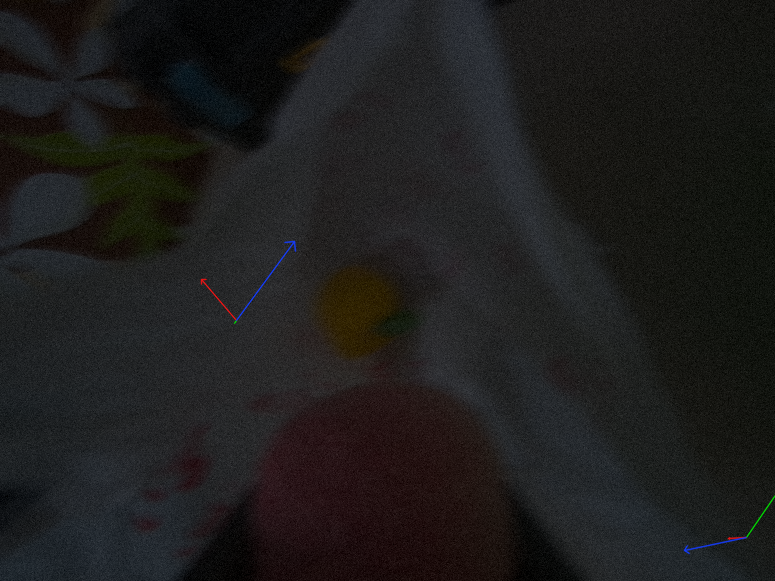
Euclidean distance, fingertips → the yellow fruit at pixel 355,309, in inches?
5.8 inches
